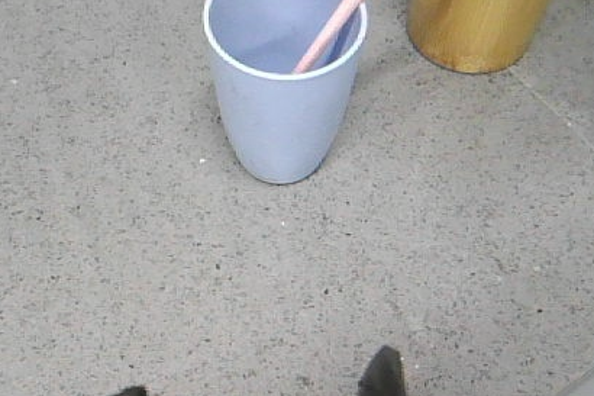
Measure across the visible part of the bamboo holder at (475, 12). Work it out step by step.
Physical size ~ 8.0 cm
Edge pixels: (409, 17), (541, 17)
Size in pixels = 541 - 409 = 132 px
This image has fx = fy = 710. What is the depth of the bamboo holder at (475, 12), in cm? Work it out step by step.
Distance = focal length * physical size / size in pixels = 710 * 8.0 / 132 = 43.0 cm
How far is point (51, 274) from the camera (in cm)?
39.5
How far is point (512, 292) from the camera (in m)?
0.391
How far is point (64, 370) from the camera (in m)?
0.370
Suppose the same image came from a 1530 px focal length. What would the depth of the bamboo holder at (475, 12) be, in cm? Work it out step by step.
Distance = focal length * physical size / size in pixels = 1530 * 8.0 / 132 = 92.7 cm
